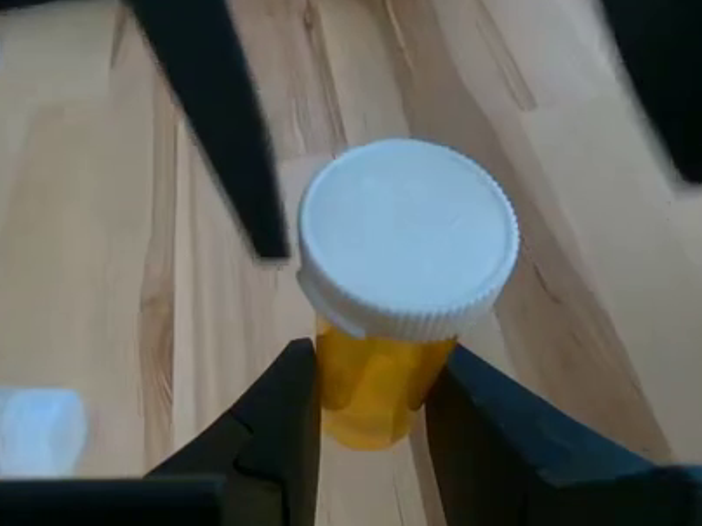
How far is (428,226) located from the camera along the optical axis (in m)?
0.070

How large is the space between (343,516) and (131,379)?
10.0 centimetres

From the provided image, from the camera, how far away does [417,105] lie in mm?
302

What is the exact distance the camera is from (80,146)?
30.0cm

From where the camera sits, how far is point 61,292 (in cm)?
24.8

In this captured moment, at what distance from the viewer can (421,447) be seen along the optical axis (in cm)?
20.4

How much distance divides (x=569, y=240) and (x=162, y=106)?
226 millimetres

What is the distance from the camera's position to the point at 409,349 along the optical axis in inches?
2.89

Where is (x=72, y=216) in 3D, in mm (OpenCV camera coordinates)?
(-139, -23, 273)

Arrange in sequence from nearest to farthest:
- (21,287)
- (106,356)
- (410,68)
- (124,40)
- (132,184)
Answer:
(106,356), (21,287), (132,184), (410,68), (124,40)

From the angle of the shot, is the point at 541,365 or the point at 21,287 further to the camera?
the point at 21,287

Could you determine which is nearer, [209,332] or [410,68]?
[209,332]

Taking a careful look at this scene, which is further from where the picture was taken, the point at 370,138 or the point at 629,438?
the point at 370,138

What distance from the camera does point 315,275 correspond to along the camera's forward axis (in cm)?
6.8

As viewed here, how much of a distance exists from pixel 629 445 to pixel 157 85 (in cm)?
29.7

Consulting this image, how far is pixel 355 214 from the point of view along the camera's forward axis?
0.230 ft

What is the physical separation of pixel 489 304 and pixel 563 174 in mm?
222

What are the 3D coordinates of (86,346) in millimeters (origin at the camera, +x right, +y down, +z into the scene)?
(-113, 35, 233)

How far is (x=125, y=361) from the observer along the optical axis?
0.228 m

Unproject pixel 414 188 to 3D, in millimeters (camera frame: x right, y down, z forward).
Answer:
(8, -10, 73)

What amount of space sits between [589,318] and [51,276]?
236 mm

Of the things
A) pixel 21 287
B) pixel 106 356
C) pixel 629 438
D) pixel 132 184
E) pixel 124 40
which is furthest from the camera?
pixel 124 40

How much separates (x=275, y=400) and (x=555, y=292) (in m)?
0.184
